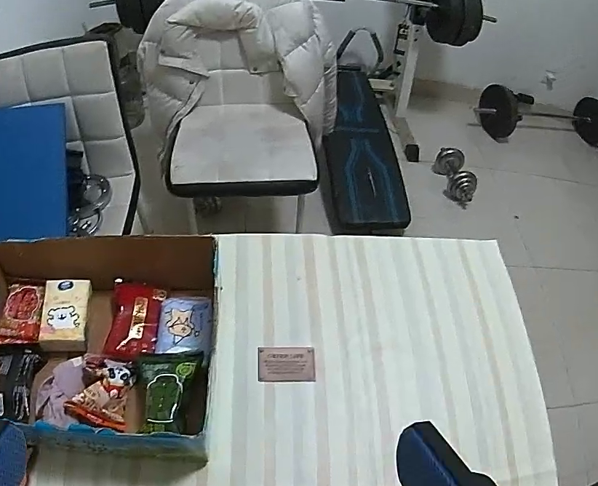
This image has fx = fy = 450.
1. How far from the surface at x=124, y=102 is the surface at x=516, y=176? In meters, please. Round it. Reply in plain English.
Straight-line distance, the surface at x=516, y=176 to the surface at x=124, y=102: 1.8 m.
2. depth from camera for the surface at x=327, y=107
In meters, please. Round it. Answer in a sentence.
The camera is separated from the surface at x=327, y=107 by 1.5 m.
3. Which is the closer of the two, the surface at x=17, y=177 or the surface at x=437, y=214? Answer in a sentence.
Comparing the surface at x=17, y=177 with the surface at x=437, y=214, the nearer to the camera is the surface at x=17, y=177.
